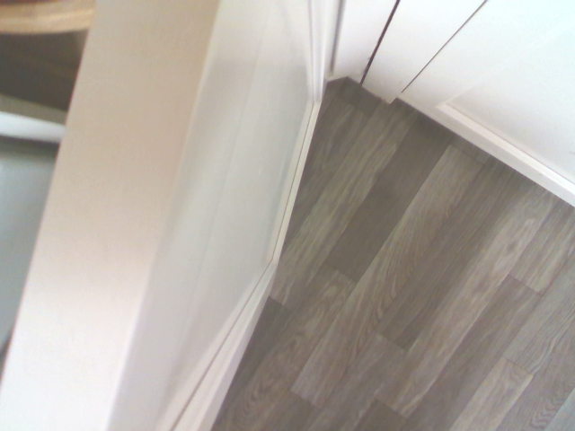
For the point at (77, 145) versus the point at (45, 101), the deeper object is the point at (45, 101).
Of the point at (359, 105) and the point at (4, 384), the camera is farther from the point at (359, 105).
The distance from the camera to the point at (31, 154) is 68.7cm.
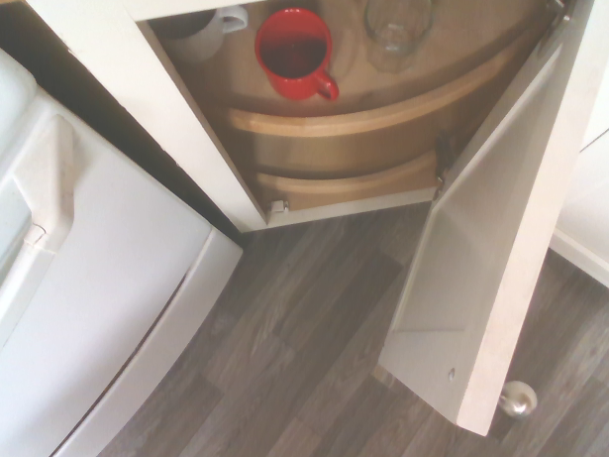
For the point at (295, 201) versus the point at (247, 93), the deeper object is the point at (295, 201).
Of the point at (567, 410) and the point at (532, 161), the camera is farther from the point at (567, 410).
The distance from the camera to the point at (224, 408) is 112.0cm.
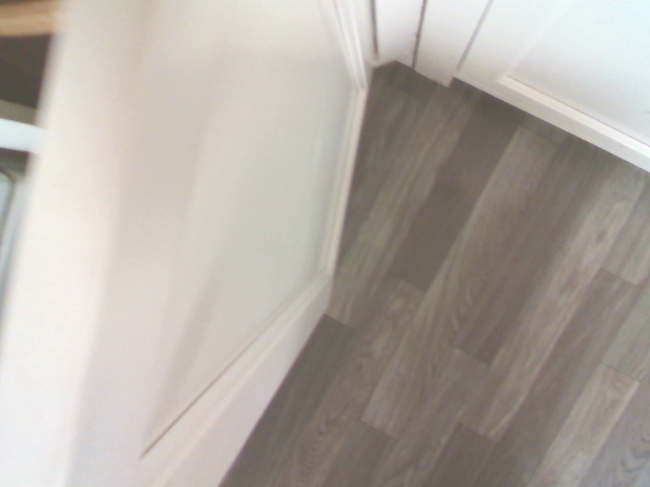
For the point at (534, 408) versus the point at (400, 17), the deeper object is the point at (534, 408).
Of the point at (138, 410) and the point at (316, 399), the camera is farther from the point at (316, 399).
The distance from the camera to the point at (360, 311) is 92.2cm.
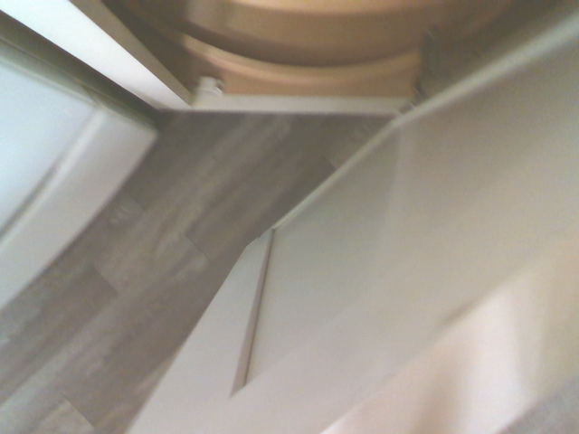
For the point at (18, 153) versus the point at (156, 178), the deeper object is the point at (156, 178).
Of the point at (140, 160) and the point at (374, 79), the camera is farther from the point at (140, 160).
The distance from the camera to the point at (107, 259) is 88.0cm.
